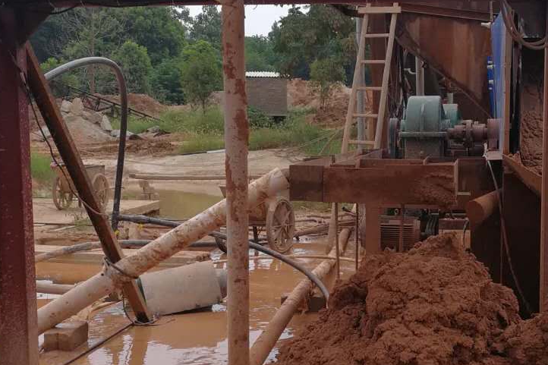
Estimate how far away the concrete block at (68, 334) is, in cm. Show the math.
Edges: (43, 336), (88, 336)
True size ≈ 39.9 cm
Apparent size = 88 - 43 = 45 px
Focal length ≈ 820 px
Depth = focal length × true size / apparent size = 820 × 39.9 / 45 = 727.1 cm
